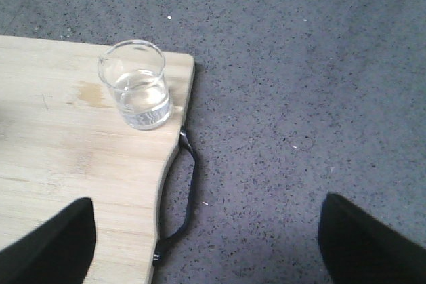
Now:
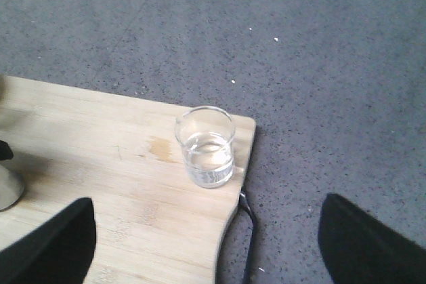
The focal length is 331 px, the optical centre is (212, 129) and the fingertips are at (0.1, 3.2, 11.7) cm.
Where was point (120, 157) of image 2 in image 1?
[46, 107]
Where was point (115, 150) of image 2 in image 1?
[40, 99]
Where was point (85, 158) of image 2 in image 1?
[6, 111]
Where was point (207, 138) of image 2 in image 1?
[139, 78]
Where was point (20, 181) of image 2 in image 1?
out of view
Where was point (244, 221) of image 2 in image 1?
[186, 160]
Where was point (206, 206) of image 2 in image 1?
[145, 148]
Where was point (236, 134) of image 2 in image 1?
[172, 72]
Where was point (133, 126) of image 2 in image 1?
[58, 72]
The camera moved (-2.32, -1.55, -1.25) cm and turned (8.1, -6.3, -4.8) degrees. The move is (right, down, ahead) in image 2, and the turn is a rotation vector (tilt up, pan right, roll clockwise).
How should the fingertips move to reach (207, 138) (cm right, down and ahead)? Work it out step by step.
Match in image 1: (139, 78)
Lens distortion: small
With the camera's turn undone = (139, 78) rotated by (-8.1, 6.3, 4.8) degrees = (180, 121)
Parallax in x = 180 - 207 = -27 px
Pixels from centre = 180 - 212 = -32 px
Depth = (focal length · move right - pixels from centre · move ahead) / parallax = (331 · (-2.32) - (-32) · (-1.25)) / (-27) = (-767.92 - 40) / (-27) = -807.92 / (-27) = 29.9 cm
Right of the camera = (x - centre x) · depth / focal length = (207 - 212) · 29.9 / 331 = -0.5 cm
Down from the camera = (y - centre y) · depth / focal length = (138 - 129) · 29.9 / 331 = 0.8 cm
From the fingertips = (right, down, depth) - fingertips = (-0.5, 0.8, 29.9) - (0.1, 3.2, 11.7) = (-0.6, -2.4, 18.2) cm
Between the fingers? no
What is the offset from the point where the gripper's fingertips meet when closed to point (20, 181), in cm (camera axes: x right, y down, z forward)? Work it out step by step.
Match in image 1: out of view, so can't triangulate
Depth ≈ 30.2 cm
Right of the camera ≈ -17.3 cm
Down from the camera ≈ 4.7 cm
From the fingertips = (right, down, depth) - fingertips = (-17.3, 4.7, 30.2) - (0.1, 3.2, 11.7) = (-17.4, 1.5, 18.5) cm
Between the fingers? no
